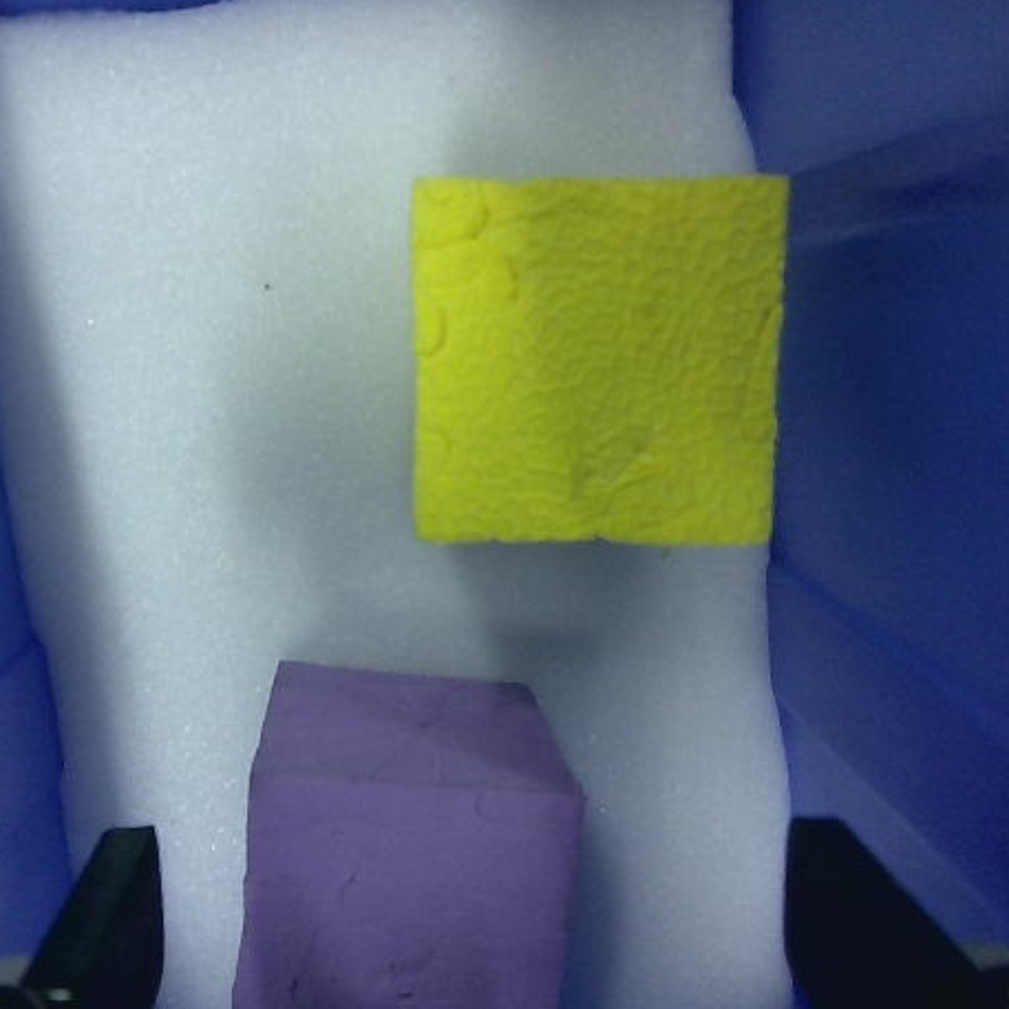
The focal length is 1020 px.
Q1. How far from the purple foam cube at pixel [413, 846] is the yellow foam cube at pixel [601, 358]? [centimetres]
A1. 9.3 centimeters

Q2. Looking at the picture, what's the actual width of the yellow foam cube at pixel [601, 358]? [centimetres]
A2. 5.8 centimeters

Q3. How far back from the lens is the purple foam cube at pixel [413, 846]? [centimetres]
A3. 18.5 centimeters

